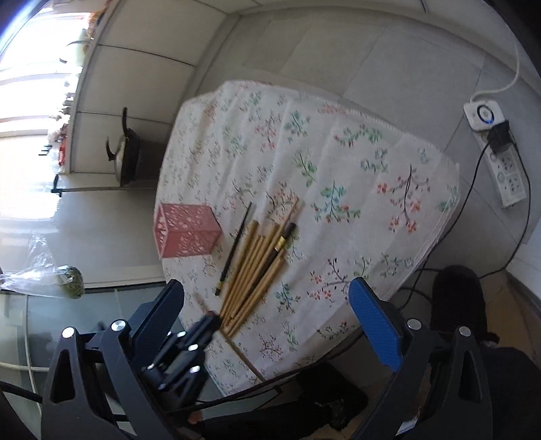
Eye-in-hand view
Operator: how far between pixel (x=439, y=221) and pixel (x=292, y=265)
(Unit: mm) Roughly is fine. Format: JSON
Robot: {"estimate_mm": 174}
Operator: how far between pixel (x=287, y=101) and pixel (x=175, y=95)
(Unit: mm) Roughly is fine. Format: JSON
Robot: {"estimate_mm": 1142}
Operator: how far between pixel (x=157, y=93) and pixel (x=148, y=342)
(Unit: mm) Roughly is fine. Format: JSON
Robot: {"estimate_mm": 1328}
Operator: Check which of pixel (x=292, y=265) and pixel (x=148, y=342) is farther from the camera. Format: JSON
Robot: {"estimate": "pixel (x=292, y=265)"}
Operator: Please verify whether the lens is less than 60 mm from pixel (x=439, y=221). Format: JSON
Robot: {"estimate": false}
